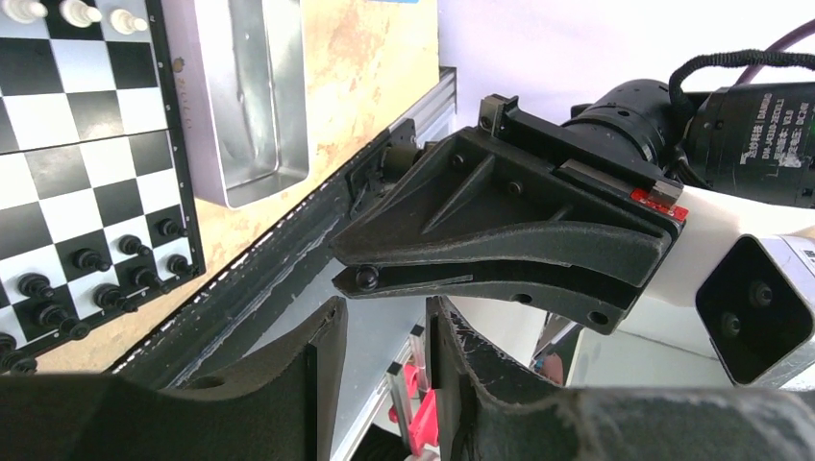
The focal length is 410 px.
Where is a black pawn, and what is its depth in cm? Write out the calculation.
Pixel: (88, 259)
Endpoints: (74, 257), (106, 261)
Span in pixels = √((106 - 74)² + (261 - 257)²) = 32 px
Actual span ≈ 2.3 cm
Distance from the camera = focal length × actual span / span in pixels = 410 × 2.3 / 32 = 29.5 cm
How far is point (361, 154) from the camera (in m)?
0.620
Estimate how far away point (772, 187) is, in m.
0.182
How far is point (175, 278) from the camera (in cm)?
37.0
